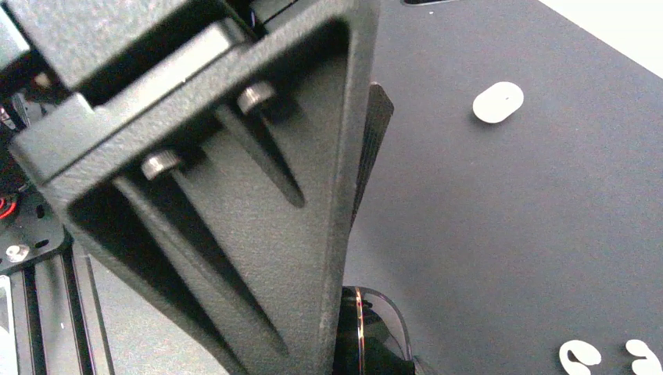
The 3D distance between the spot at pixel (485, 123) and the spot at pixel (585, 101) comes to 14.7 cm.
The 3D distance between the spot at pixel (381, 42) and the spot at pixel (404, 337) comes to 44.9 cm.
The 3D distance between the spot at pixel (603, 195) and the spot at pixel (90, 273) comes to 49.7 cm.
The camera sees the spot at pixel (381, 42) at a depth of 46.8 cm.
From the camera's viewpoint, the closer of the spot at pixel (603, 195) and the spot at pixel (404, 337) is the spot at pixel (404, 337).
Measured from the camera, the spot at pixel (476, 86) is 42.8 cm away.
